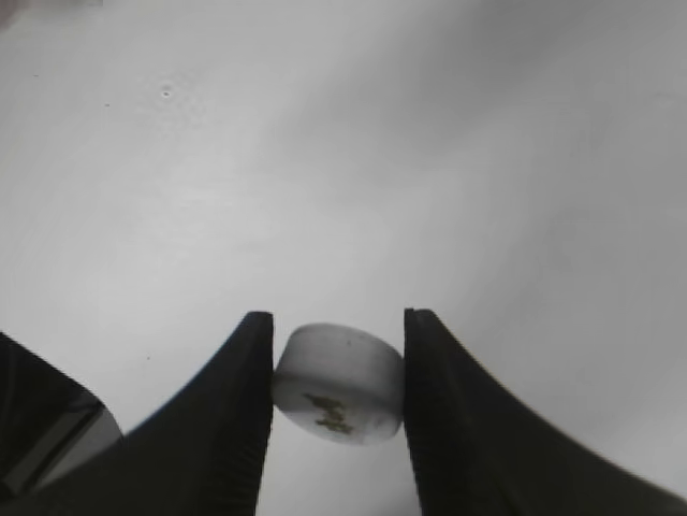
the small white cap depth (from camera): 0.10 meters
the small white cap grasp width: 0.03 meters
